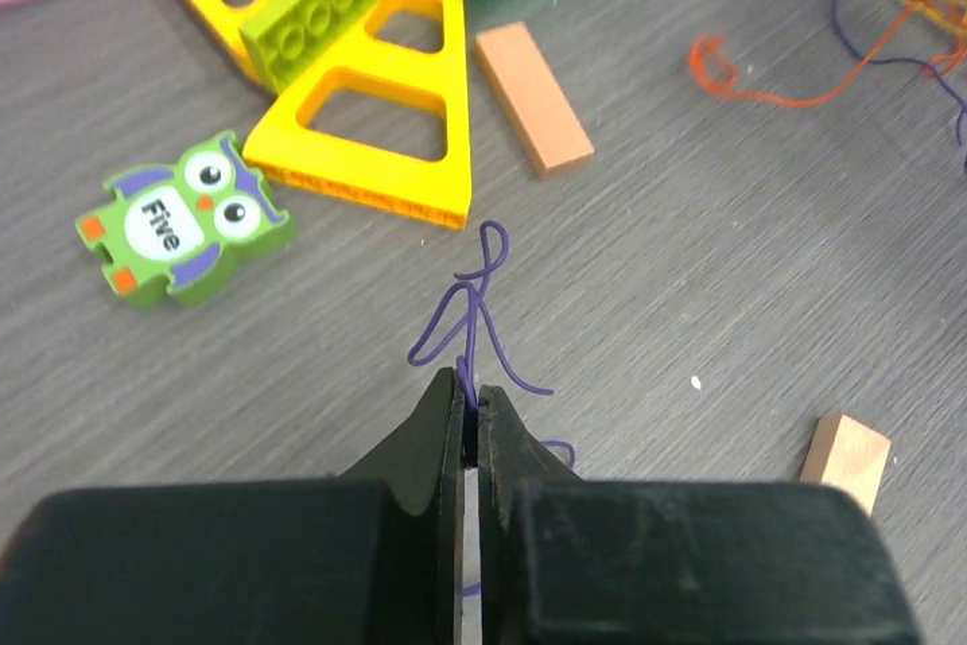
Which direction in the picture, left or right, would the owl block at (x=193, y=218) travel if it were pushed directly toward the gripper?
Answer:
right
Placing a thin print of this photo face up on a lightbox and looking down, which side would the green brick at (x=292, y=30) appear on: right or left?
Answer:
left
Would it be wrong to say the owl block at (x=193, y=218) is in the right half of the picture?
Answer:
yes
